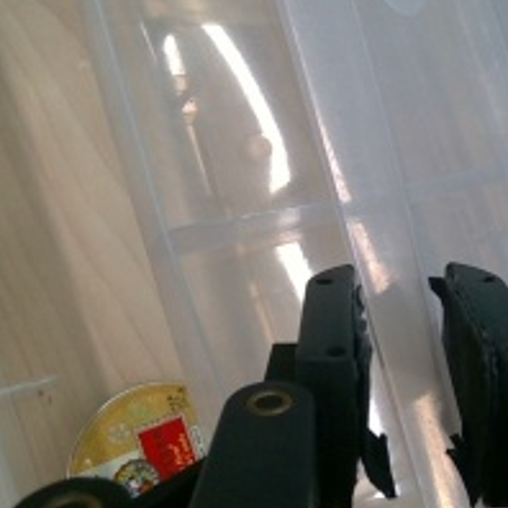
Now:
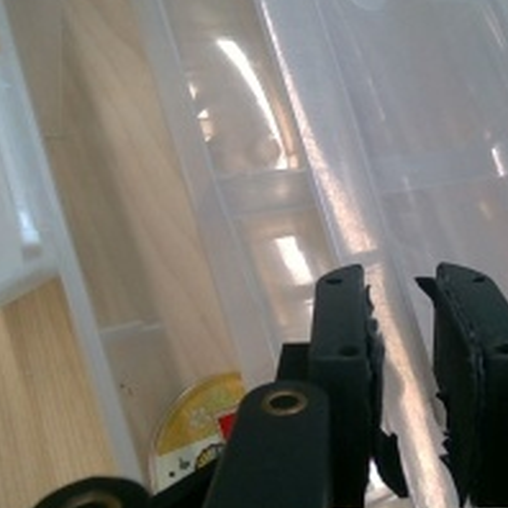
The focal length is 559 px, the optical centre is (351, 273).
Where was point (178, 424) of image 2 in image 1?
[94, 440]
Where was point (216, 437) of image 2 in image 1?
[137, 453]
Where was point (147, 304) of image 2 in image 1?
[69, 306]
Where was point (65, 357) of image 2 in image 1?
out of view
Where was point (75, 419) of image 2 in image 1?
out of view
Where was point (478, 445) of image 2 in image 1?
on the gripper
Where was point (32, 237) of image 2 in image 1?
out of view
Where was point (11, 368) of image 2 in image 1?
out of view
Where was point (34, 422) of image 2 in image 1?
out of view
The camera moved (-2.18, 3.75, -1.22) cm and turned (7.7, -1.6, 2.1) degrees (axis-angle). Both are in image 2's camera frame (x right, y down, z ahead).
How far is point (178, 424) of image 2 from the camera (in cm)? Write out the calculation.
In image 1: (94, 440)
Lens distortion: small
Without the rotation = (94, 440) rotated by (-7.7, 1.6, -2.1) degrees = (108, 533)
Parallax in y = 533 − 424 = 109 px
Pixels from centre = 533 − 273 = 260 px
Depth = (focal length × move down − pixels from centre × move ahead) / parallax = (559 × 3.75 − 260 × (-1.22)) / 109 = (2096.25 − (-317.2)) / 109 = 2413.45 / 109 = 22.1 cm
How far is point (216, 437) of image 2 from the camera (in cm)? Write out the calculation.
In image 1: (137, 453)
Lens distortion: small
Without the rotation = (137, 453) rotated by (-7.7, 1.6, -2.1) degrees = (152, 546)
Parallax in y = 546 − 437 = 109 px
Pixels from centre = 546 − 273 = 273 px
Depth = (focal length × move down − pixels from centre × move ahead) / parallax = (559 × 3.75 − 273 × (-1.22)) / 109 = (2096.25 − (-333.06)) / 109 = 2429.31 / 109 = 22.3 cm
